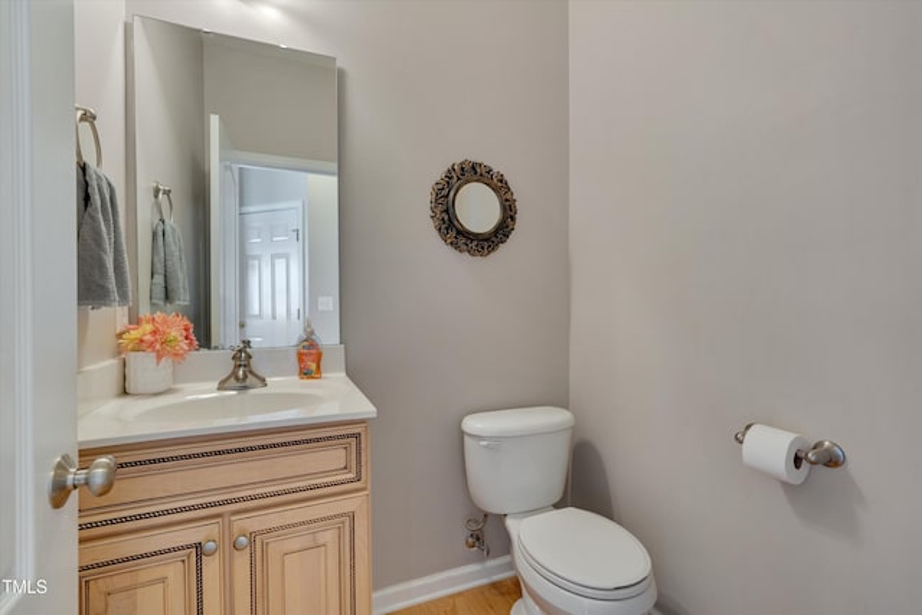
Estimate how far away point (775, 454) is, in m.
1.085
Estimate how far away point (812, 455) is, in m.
1.041
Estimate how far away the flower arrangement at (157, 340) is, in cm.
126.4
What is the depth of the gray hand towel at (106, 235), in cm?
99.8
